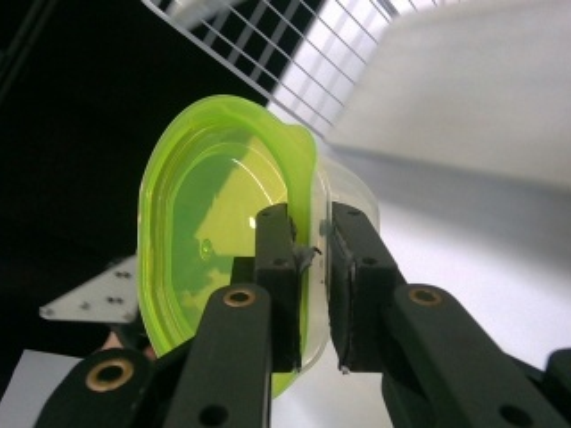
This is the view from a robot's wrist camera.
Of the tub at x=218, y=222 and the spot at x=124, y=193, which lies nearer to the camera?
tub at x=218, y=222

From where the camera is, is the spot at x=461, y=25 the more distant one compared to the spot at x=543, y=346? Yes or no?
Yes.

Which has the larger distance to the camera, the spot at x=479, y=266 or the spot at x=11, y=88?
spot at x=11, y=88

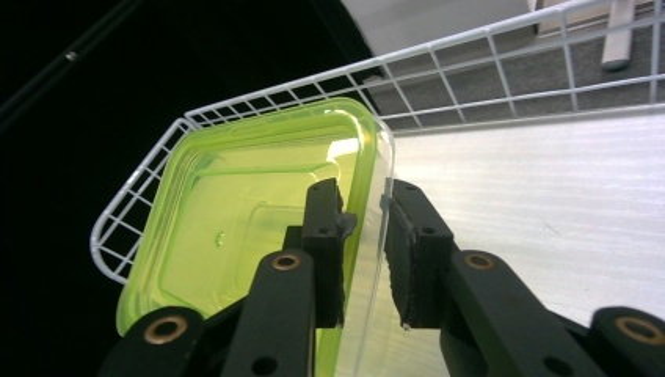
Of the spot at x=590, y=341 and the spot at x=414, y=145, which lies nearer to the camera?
spot at x=590, y=341

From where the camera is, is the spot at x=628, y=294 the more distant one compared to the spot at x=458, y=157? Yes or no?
No.

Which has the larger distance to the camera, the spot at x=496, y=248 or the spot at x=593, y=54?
spot at x=593, y=54

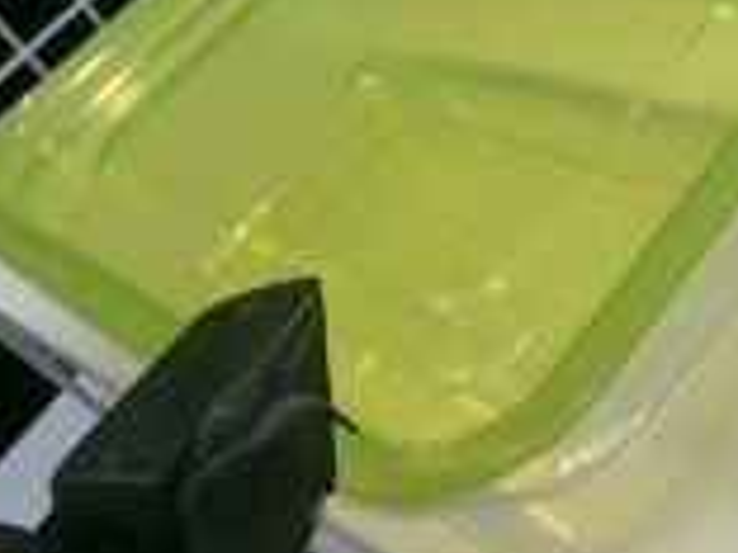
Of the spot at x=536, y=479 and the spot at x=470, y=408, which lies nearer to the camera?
spot at x=536, y=479

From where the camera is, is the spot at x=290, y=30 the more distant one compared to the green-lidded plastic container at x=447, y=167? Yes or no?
Yes.

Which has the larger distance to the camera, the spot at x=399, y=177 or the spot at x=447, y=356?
spot at x=399, y=177

